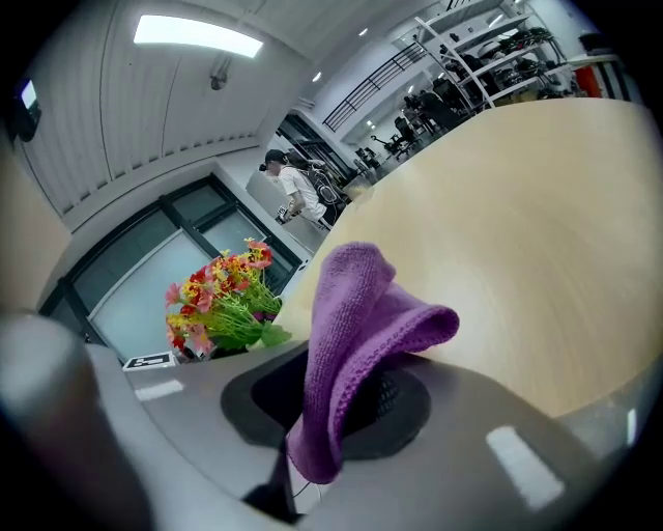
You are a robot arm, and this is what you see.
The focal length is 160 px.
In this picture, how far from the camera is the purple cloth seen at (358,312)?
7.8 centimetres

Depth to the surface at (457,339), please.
10.8 centimetres

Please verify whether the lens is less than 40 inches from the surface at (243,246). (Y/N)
N

